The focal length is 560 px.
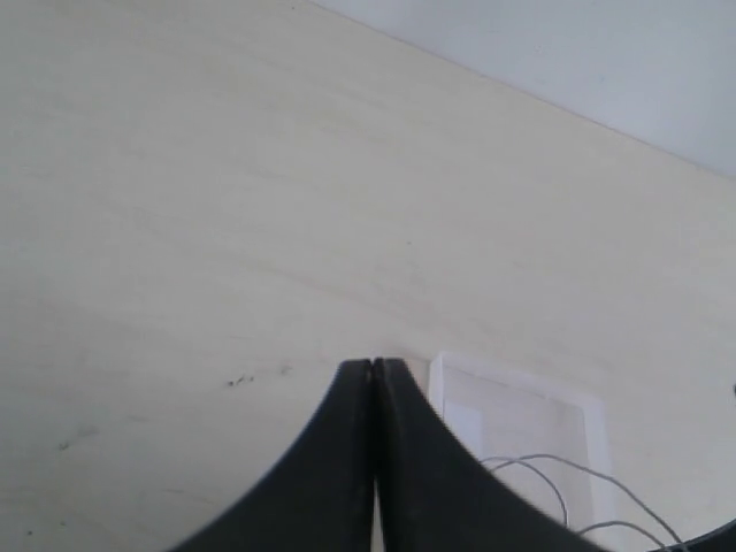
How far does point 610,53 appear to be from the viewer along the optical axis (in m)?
0.519

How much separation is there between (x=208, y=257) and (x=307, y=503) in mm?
283

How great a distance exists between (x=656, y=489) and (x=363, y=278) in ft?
0.738

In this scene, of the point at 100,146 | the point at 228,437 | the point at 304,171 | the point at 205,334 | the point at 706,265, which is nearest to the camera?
the point at 228,437

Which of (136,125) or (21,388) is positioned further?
(136,125)

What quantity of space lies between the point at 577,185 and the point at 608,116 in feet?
0.356

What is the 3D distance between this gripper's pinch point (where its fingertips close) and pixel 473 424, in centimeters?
23.7

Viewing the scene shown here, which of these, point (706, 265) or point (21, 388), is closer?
point (21, 388)

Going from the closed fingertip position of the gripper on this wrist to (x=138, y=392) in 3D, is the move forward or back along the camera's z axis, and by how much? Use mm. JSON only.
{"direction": "forward", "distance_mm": 159}

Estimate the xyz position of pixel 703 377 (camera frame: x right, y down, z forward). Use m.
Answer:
(0.255, 0.096, 0.432)

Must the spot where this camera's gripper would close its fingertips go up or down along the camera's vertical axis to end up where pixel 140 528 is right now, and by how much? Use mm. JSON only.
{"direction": "down", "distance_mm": 88}

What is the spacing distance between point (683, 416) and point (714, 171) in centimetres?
32.7

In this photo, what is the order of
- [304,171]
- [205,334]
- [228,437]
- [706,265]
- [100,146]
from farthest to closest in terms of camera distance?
1. [706,265]
2. [304,171]
3. [100,146]
4. [205,334]
5. [228,437]

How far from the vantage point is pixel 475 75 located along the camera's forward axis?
563 millimetres

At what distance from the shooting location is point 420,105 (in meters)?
0.503

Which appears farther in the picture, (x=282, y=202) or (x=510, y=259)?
(x=510, y=259)

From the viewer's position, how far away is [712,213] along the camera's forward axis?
57.6 cm

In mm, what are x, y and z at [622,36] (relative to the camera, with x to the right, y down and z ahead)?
(226, -189, 504)

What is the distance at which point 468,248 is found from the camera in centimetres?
42.0

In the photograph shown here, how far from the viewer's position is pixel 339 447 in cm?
8.2

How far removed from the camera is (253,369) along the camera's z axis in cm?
30.6

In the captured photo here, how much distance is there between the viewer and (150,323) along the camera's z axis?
30.0cm

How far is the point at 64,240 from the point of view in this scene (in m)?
0.310

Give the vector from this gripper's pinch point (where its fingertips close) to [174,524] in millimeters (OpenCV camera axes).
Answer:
(-86, 89, 133)

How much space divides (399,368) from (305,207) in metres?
0.285

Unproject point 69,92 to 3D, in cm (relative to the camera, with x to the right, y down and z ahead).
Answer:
(-19.1, -10.2, 36.9)

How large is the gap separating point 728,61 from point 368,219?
0.366 metres
